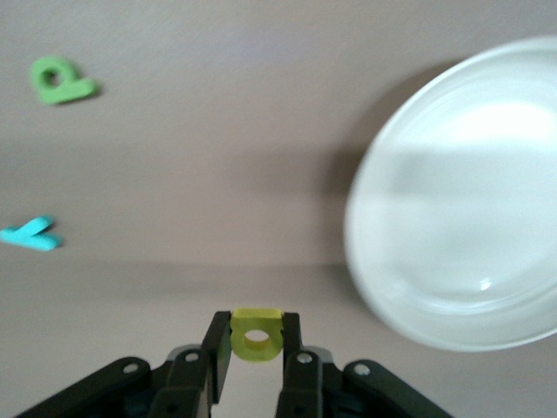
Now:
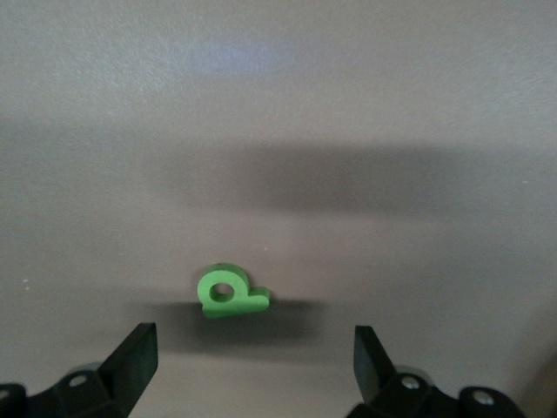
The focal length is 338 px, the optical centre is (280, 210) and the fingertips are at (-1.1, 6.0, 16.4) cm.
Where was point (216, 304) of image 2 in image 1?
[46, 92]
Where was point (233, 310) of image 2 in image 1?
[61, 96]
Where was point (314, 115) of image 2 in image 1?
out of view
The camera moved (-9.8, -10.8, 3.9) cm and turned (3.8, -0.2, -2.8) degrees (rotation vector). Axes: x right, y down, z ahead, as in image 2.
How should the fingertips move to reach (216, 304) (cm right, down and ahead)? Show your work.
Match in image 1: (46, 92)
Lens distortion: small
Without the rotation = (46, 92) rotated by (-3.8, 0.2, 2.8) degrees = (58, 106)
Parallax in y = 106 − 304 = -198 px
Pixels from centre = 106 − 210 = -104 px
Depth = (focal length × move down − pixels from centre × move ahead) / parallax = (338 × (-10.8) − (-104) × 3.9) / (-198) = (-3650.4 − (-405.6)) / (-198) = -3244.8 / (-198) = 16.4 cm
Right of the camera = (x − centre x) × depth / focal length = (216 − 280) × 16.4 / 338 = -3.1 cm
Down from the camera = (y − centre y) × depth / focal length = (304 − 210) × 16.4 / 338 = 4.6 cm
From the fingertips = (right, down, depth) − fingertips = (-3.1, 4.6, 16.4) − (-1.1, 6.0, 16.4) = (-2.0, -1.4, 0.0) cm
Between the fingers? maybe
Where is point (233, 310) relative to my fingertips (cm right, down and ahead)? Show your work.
Match in image 1: (61, 96)
Lens distortion: small
Without the rotation = (61, 96) rotated by (-3.8, 0.2, 2.8) degrees = (72, 110)
Parallax in y = 110 − 310 = -200 px
Pixels from centre = 110 − 210 = -100 px
Depth = (focal length × move down − pixels from centre × move ahead) / parallax = (338 × (-10.8) − (-100) × 3.9) / (-200) = (-3650.4 − (-390)) / (-200) = -3260.4 / (-200) = 16.3 cm
Right of the camera = (x − centre x) × depth / focal length = (233 − 280) × 16.3 / 338 = -2.3 cm
Down from the camera = (y − centre y) × depth / focal length = (310 − 210) × 16.3 / 338 = 4.8 cm
From the fingertips = (right, down, depth) − fingertips = (-2.3, 4.8, 16.3) − (-1.1, 6.0, 16.4) = (-1.2, -1.2, -0.1) cm
Between the fingers? maybe
